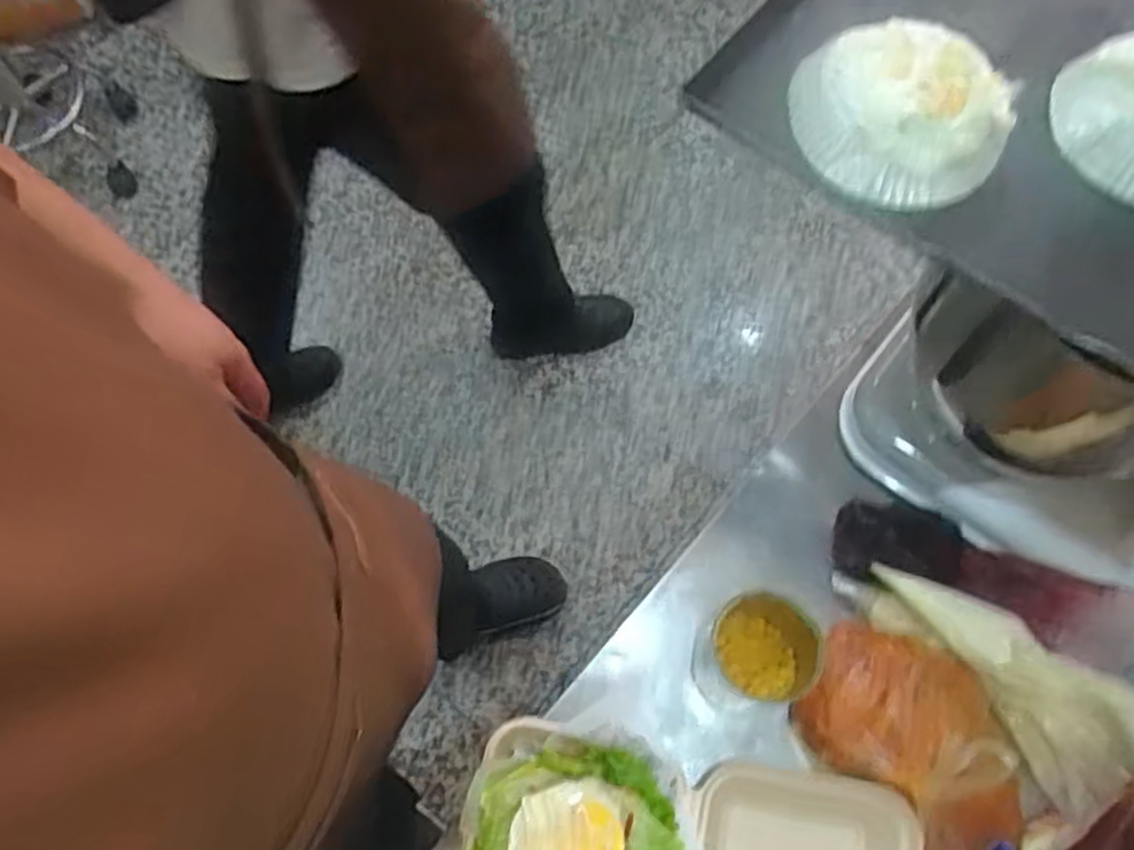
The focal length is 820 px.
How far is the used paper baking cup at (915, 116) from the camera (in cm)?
45.6
